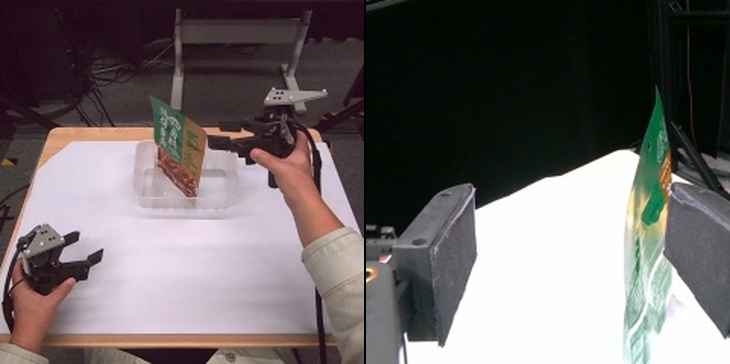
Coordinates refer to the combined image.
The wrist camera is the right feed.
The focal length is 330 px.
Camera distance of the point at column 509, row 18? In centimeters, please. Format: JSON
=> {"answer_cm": 112.5}
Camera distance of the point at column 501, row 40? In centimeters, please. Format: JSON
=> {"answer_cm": 114.2}
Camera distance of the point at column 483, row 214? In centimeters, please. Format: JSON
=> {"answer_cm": 55.4}
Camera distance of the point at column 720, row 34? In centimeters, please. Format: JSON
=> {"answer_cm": 138.6}
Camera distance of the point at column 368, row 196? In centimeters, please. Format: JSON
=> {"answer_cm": 112.2}
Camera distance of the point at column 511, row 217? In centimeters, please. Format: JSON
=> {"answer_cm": 53.4}
